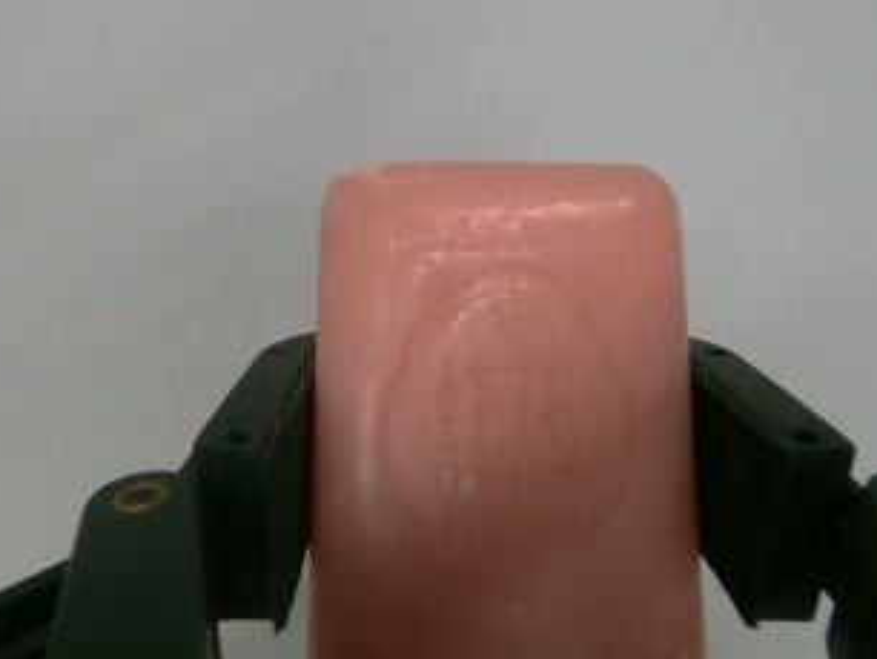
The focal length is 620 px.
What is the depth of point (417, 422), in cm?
7.9
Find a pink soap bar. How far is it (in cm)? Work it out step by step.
Pixel: (505, 534)
Endpoints: (316, 425), (689, 425)
Size in pixels = 689 - 316 = 373 px
Physical size ~ 4.9 cm
Depth = focal length * physical size / size in pixels = 620 * 4.9 / 373 = 8.1 cm
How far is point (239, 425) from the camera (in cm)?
7.2
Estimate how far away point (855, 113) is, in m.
0.168
